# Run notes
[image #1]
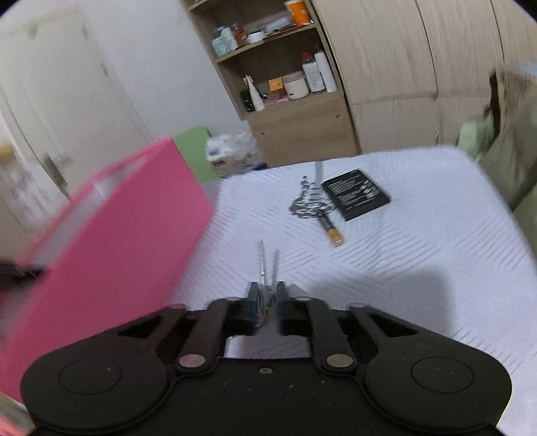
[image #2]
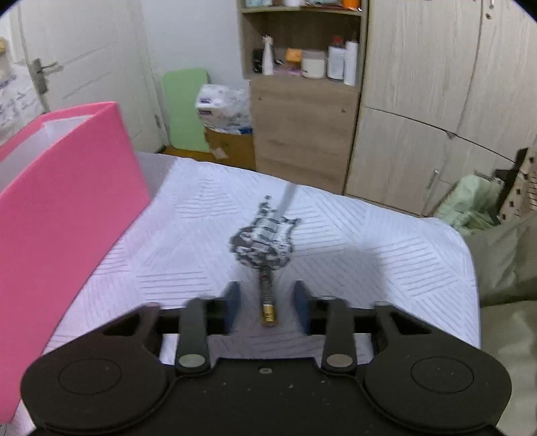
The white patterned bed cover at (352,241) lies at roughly 19 centimeters from the camera.
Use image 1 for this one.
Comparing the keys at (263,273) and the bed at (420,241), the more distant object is the keys.
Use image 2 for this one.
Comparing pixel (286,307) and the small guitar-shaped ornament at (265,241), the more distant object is the small guitar-shaped ornament at (265,241).
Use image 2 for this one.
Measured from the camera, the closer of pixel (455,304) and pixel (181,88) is pixel (455,304).
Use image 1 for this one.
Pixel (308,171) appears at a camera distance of 29 centimeters.
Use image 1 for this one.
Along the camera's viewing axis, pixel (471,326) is 10 centimeters out.
